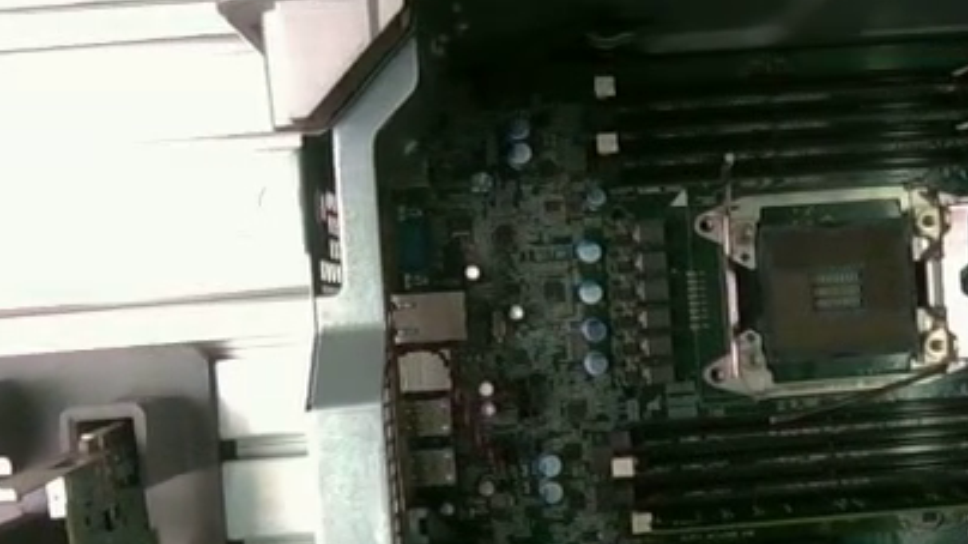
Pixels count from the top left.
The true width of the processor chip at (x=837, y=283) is 6 cm.
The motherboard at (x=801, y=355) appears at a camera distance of 35 cm.
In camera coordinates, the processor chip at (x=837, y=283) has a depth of 35 cm.
